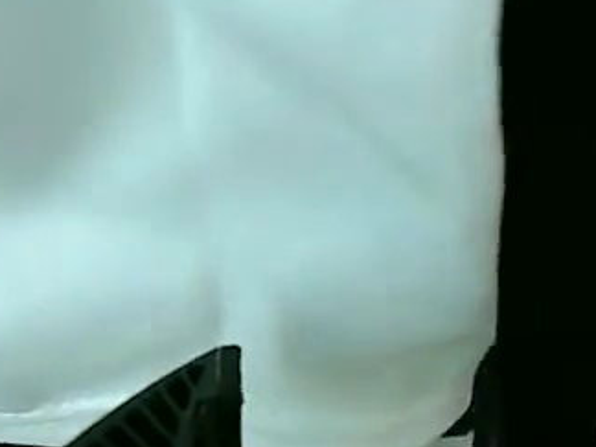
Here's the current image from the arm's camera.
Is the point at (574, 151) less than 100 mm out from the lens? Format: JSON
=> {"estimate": false}
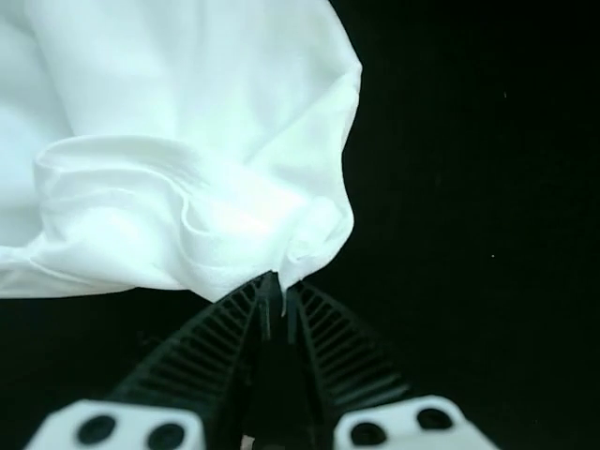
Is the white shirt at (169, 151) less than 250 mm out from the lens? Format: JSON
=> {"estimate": true}
